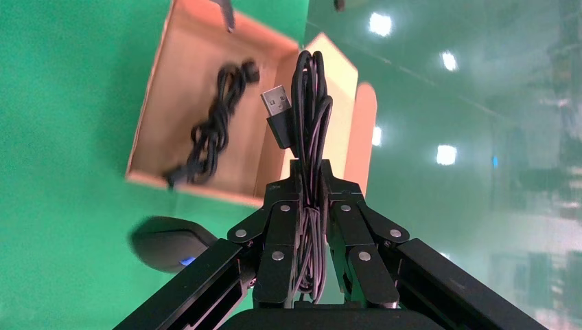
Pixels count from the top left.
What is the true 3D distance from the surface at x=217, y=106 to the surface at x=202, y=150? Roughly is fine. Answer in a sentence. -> I get 6 cm.
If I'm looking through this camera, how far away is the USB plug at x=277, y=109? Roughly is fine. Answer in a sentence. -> Its depth is about 15 cm.
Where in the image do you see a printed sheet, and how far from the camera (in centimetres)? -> The camera can't see the printed sheet from here.
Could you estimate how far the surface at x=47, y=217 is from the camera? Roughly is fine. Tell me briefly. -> Maybe 31 cm.
